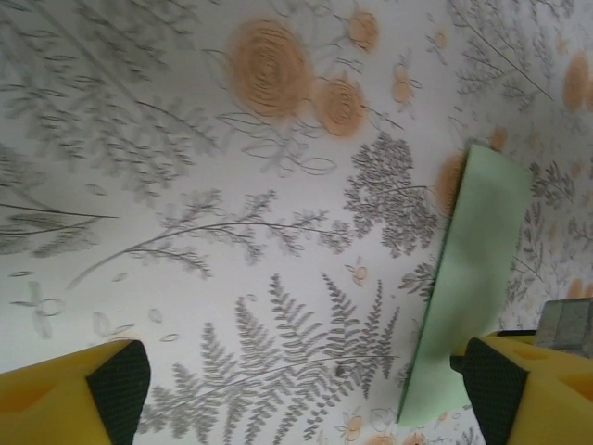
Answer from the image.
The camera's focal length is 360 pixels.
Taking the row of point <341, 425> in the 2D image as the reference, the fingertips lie above it.
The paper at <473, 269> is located 214 millimeters from the end effector's fingertips.
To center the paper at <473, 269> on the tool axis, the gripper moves 126 millimeters right and 75 millimeters down.
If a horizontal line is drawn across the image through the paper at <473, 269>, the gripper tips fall below it.
